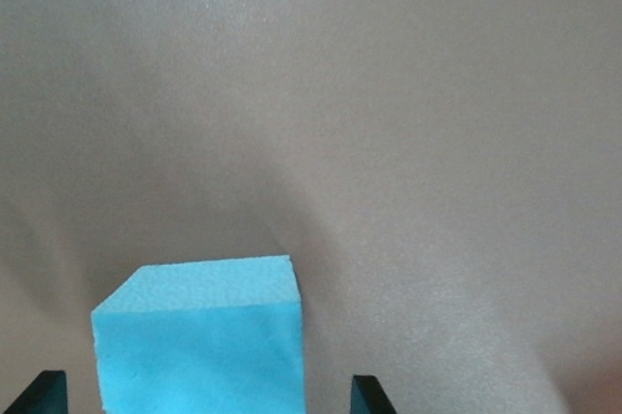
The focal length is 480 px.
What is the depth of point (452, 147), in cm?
17.9
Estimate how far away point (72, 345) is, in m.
0.198
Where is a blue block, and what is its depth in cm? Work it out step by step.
Position in the image: (199, 341)
Edges: (101, 390), (302, 377)
Span in pixels = √((302 - 101)² + (390 - 377)²) = 201 px
True span ≈ 5.7 cm
Distance = focal length · true span / span in pixels = 480 · 5.7 / 201 = 13.6 cm
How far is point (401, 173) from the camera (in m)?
0.182
